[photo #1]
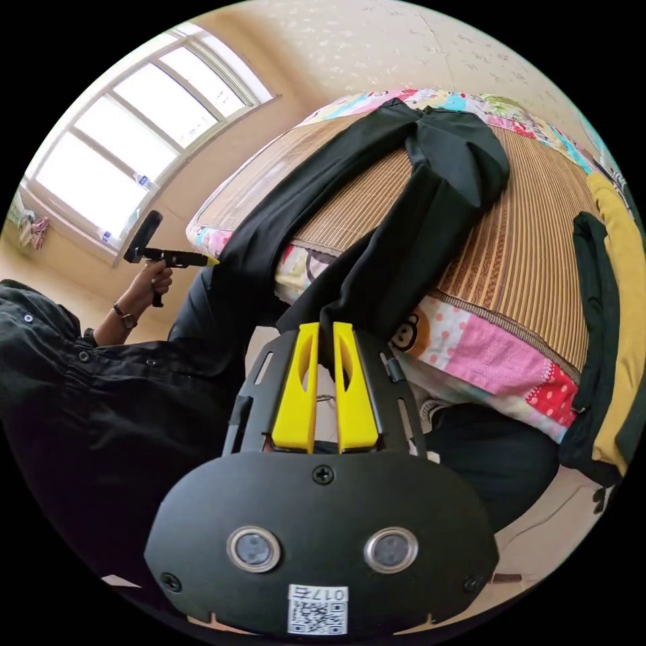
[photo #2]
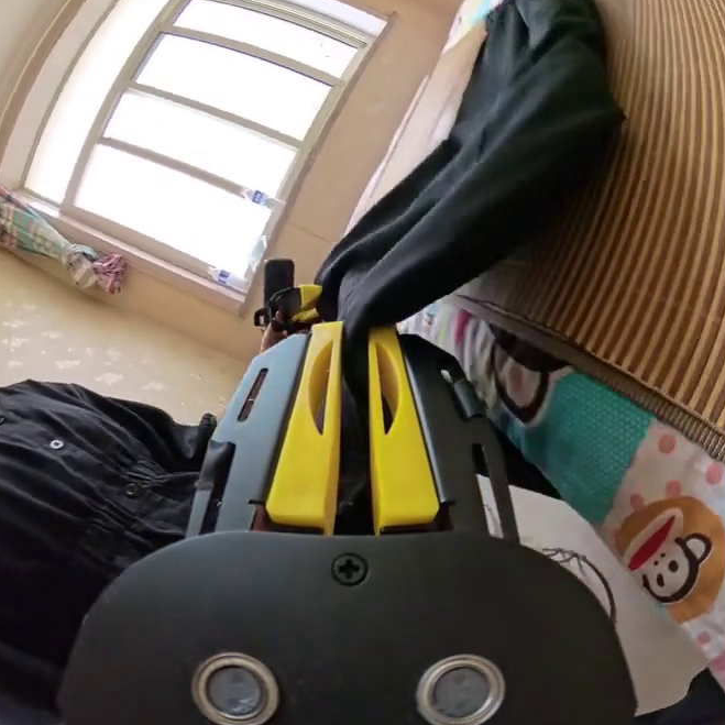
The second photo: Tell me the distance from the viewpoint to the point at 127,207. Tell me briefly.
The point at 127,207 sits about 141.4 cm away.
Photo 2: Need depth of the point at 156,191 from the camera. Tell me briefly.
Depth: 142.5 cm.
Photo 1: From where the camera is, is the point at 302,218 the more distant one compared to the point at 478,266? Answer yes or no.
yes
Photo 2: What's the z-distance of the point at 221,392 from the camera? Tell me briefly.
Looks like 141.8 cm.
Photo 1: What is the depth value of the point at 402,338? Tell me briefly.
Depth: 24.1 cm.
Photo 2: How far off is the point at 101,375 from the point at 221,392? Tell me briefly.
About 57.2 cm.
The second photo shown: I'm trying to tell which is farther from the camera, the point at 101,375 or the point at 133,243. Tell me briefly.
That would be the point at 133,243.
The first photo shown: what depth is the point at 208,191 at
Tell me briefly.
Close to 107.4 cm.
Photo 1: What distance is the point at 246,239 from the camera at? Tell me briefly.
Close to 41.4 cm.
